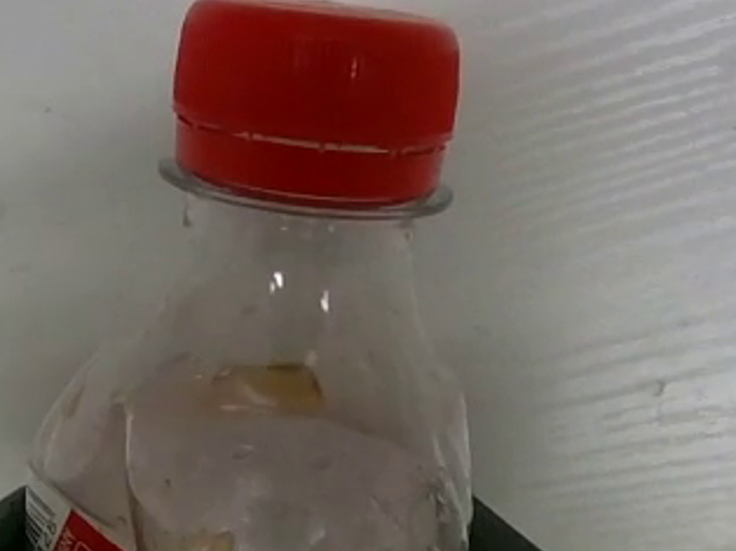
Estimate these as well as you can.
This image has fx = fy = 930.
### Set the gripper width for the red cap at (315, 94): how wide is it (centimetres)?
roughly 2.0 centimetres

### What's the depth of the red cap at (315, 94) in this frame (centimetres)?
roughly 9.3 centimetres

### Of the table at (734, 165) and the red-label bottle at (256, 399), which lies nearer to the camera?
the red-label bottle

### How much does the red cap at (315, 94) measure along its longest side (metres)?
roughly 0.031 metres

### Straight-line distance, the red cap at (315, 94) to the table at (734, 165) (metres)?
roughly 0.067 metres

